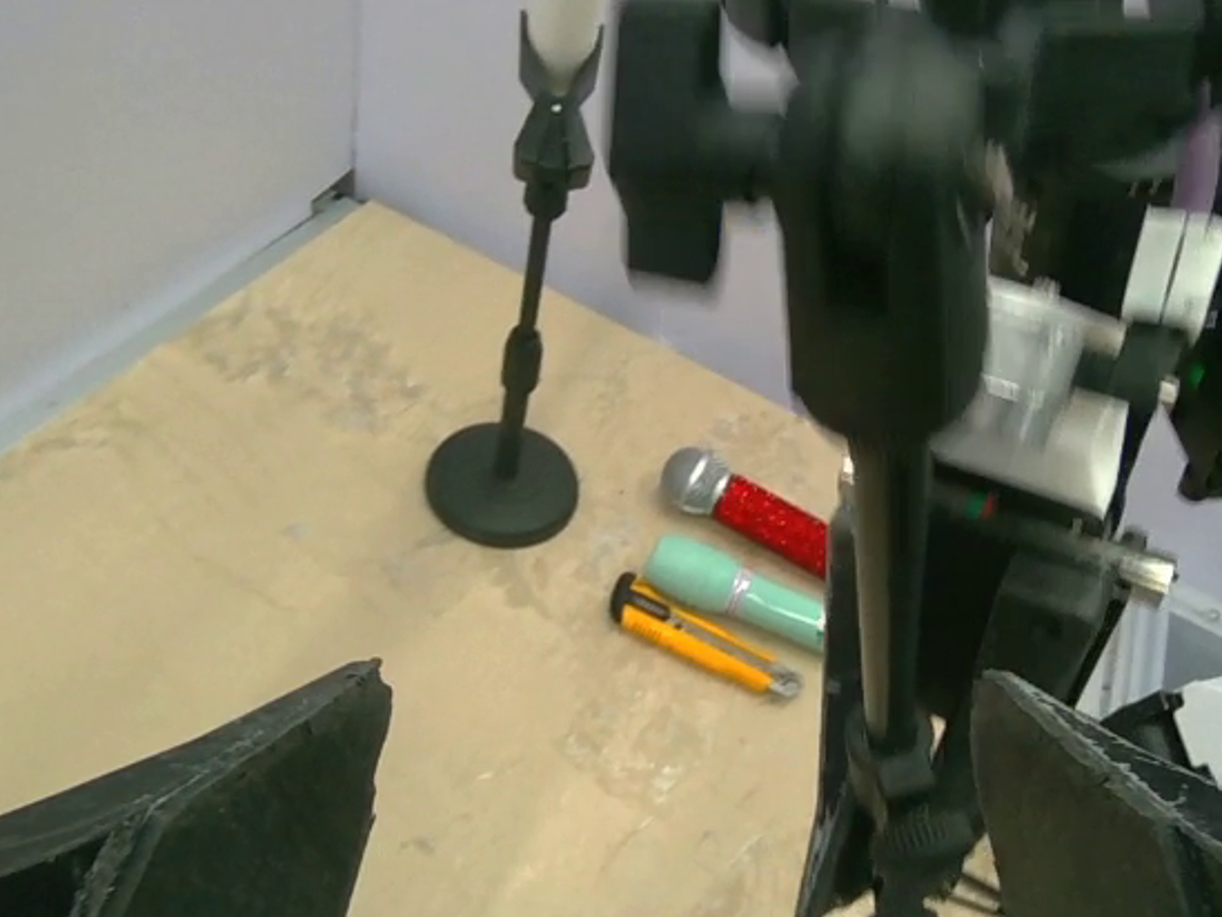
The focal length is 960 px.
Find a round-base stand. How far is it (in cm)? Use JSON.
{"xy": [497, 510], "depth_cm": 67.4}
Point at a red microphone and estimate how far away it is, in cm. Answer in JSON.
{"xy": [700, 486], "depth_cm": 70.7}
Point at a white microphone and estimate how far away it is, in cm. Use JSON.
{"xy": [555, 36], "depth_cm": 44.2}
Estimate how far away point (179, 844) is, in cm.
8.8
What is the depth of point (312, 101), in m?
0.79
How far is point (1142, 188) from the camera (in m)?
0.22
